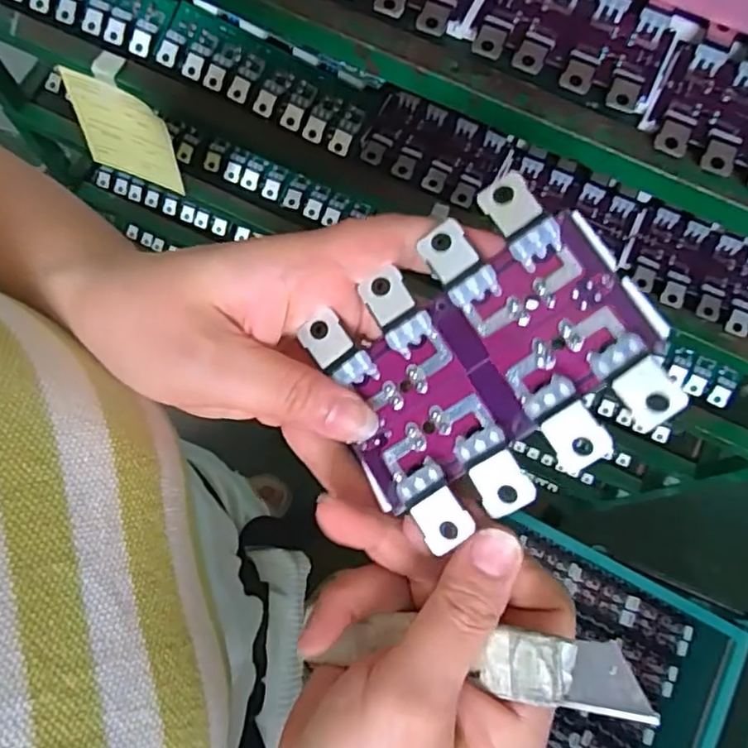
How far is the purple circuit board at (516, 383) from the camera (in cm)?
20.7
